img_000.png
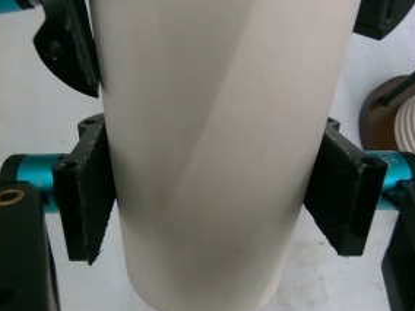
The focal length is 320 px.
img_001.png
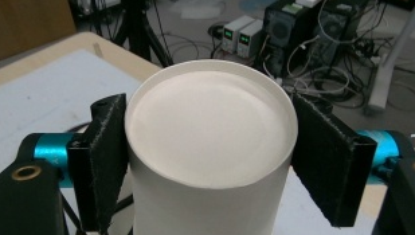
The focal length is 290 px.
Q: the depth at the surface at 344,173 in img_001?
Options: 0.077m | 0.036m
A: 0.077m
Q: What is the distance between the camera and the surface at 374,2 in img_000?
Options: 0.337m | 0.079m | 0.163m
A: 0.079m
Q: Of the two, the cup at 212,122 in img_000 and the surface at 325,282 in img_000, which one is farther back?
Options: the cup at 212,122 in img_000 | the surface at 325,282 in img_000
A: the surface at 325,282 in img_000
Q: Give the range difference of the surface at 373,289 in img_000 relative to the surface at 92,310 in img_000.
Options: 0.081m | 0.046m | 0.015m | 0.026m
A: 0.046m
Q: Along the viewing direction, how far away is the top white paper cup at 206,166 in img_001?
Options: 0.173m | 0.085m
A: 0.085m
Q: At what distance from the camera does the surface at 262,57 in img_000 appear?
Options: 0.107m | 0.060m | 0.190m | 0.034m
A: 0.060m
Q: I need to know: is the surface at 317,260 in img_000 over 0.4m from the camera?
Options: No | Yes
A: No
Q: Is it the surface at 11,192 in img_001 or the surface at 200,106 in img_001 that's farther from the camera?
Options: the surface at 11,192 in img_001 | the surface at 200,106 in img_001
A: the surface at 200,106 in img_001
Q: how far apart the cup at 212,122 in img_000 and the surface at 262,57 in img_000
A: 0.016m
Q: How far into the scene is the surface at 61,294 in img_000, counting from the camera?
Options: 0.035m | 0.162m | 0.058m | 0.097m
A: 0.162m
